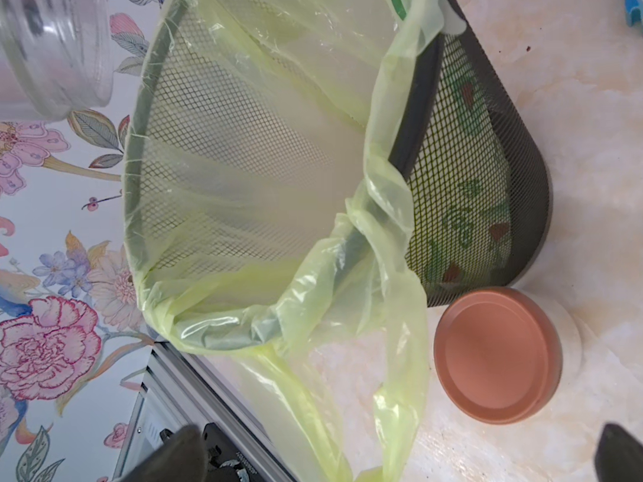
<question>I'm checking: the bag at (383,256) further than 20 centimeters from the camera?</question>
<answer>No.</answer>
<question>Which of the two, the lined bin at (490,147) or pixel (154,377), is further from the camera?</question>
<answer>Pixel (154,377).</answer>
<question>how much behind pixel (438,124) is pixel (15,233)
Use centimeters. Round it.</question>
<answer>About 48 centimeters.</answer>
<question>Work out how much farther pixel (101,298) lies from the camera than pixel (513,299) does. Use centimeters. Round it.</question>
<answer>About 48 centimeters.</answer>
